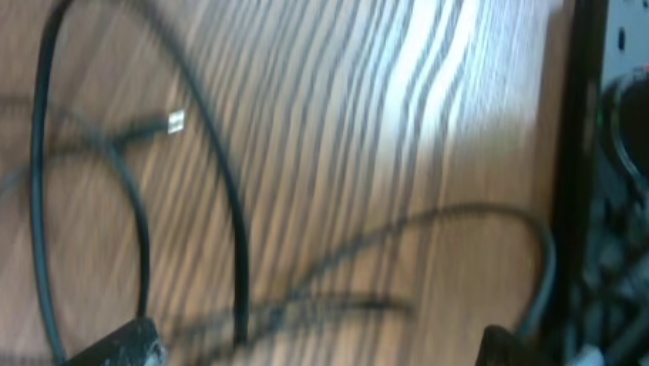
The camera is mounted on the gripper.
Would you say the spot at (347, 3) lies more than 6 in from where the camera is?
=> yep
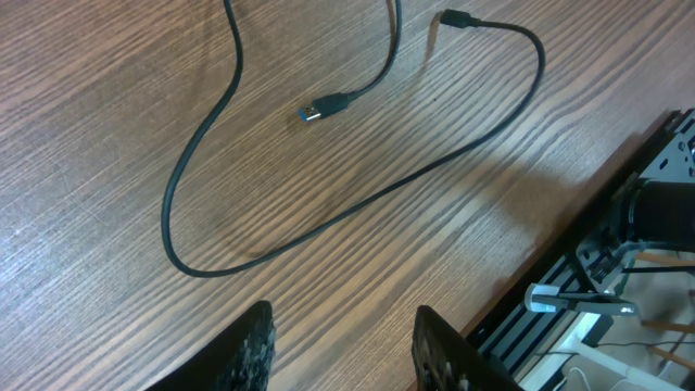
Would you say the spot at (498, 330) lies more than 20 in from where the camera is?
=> nope
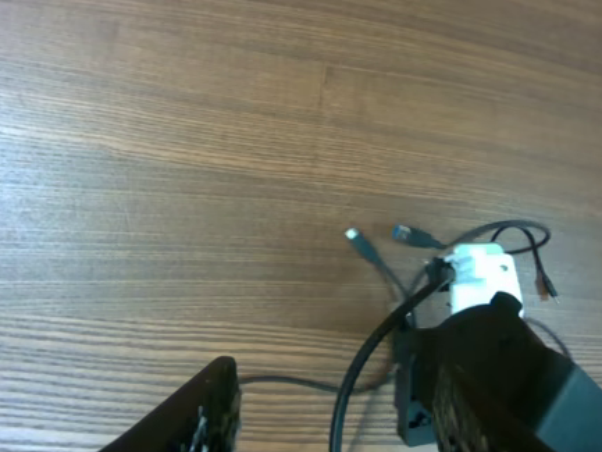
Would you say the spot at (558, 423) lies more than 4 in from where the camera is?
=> yep
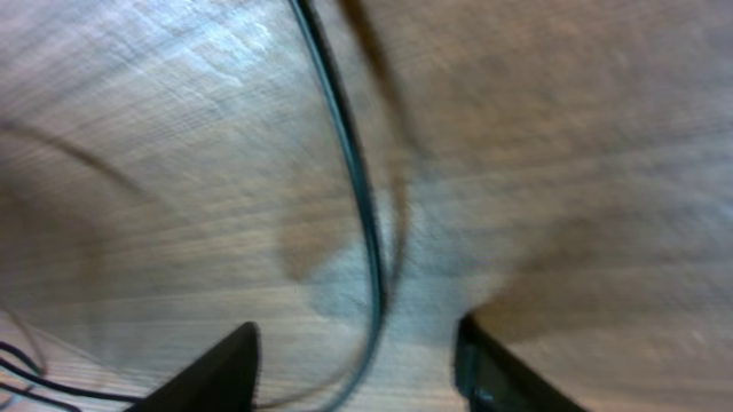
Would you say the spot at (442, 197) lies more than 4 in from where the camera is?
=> nope
